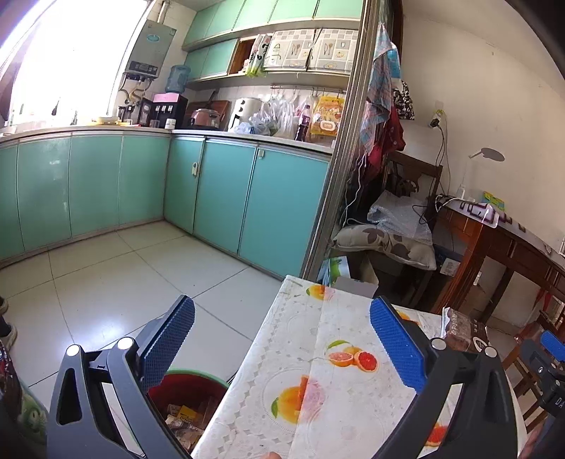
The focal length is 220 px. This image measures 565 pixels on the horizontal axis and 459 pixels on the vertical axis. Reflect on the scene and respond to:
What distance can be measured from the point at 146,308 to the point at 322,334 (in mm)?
826

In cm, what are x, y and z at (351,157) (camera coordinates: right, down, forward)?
(22.5, -26.6, 65.7)

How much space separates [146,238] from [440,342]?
5.404 feet

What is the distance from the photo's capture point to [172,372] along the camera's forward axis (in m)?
0.37

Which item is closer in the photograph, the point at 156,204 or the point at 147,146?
the point at 147,146

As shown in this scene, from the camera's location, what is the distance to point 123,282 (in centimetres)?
86.8

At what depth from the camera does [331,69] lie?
3.241ft

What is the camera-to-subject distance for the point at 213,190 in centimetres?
123.9

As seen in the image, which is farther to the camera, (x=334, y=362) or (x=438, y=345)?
(x=334, y=362)

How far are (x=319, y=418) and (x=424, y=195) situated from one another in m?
1.38

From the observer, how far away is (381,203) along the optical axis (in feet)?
3.43

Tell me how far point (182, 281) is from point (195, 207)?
1.748 feet

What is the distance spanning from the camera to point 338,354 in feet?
0.90

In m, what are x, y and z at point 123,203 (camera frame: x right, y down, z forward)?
(-1.148, -0.246, 1.242)

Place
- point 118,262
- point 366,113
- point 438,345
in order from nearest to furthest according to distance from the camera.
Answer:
point 438,345, point 366,113, point 118,262

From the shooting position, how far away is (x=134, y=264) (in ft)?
3.35

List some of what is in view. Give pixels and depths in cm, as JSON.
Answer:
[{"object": "green-rimmed red bin", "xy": [198, 385], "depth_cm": 37.9}, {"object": "table", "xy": [318, 371], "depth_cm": 24.2}]

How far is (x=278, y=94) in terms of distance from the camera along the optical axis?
1438mm
